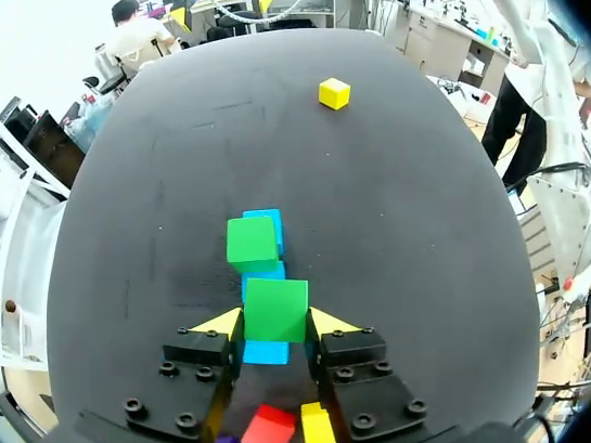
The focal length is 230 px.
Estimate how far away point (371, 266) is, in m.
0.185
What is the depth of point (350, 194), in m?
0.217
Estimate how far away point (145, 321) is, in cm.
18.1
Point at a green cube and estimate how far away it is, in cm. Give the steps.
Pixel: (277, 304)
Edge pixels: (243, 309), (307, 312)
Size in the image = √((307 - 243)² + (312 - 309)²) = 64 px
Actual size ≈ 3.1 cm
Depth = focal length · actual size / size in the image = 230 · 3.1 / 64 = 11.1 cm
